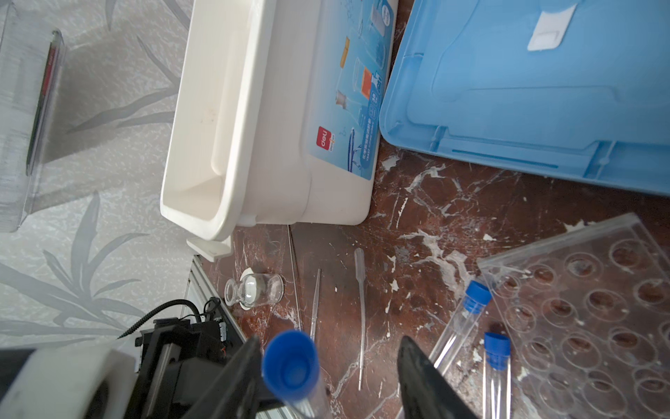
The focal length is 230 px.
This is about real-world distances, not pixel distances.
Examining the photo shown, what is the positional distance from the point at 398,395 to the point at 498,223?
0.568 ft

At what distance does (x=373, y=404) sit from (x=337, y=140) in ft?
0.82

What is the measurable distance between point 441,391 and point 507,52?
9.38 inches

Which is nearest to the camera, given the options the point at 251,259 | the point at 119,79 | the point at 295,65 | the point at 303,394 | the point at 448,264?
the point at 303,394

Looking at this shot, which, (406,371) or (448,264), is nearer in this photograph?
(406,371)

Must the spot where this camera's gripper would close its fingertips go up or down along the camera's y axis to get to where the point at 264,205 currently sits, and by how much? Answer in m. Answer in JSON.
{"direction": "up", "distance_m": 0.054}

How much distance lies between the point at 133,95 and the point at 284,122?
622 mm

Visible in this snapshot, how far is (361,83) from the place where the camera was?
9.18 inches

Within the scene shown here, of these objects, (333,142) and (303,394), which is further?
(333,142)

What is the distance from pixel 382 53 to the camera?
0.26 metres

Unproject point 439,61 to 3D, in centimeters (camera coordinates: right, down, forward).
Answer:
(11.2, -13.7, 23.1)

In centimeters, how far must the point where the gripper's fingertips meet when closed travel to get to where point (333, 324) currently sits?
21.7

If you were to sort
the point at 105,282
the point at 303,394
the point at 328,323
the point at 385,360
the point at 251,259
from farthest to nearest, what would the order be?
the point at 105,282, the point at 251,259, the point at 328,323, the point at 385,360, the point at 303,394

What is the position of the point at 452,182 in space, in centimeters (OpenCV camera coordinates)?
(11.5, -2.4, 21.5)

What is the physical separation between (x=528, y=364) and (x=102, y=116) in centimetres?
81.7

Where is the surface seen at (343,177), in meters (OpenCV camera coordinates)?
(0.016, -0.030, 0.228)

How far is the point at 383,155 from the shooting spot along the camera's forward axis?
0.27 meters

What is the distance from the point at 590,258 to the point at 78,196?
2.773 ft

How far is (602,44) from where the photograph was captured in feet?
0.50

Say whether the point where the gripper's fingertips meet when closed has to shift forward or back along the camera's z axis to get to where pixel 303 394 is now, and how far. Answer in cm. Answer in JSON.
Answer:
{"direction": "back", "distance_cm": 2.2}

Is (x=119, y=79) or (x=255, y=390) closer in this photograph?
(x=255, y=390)

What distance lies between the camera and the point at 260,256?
1.457 ft

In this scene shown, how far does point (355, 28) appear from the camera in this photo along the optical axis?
0.720 feet

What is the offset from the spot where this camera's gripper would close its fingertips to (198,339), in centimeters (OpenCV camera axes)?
(-9.1, 3.6, 7.6)

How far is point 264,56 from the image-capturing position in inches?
5.67

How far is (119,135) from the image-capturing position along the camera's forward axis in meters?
0.57

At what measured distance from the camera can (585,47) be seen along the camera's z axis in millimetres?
159
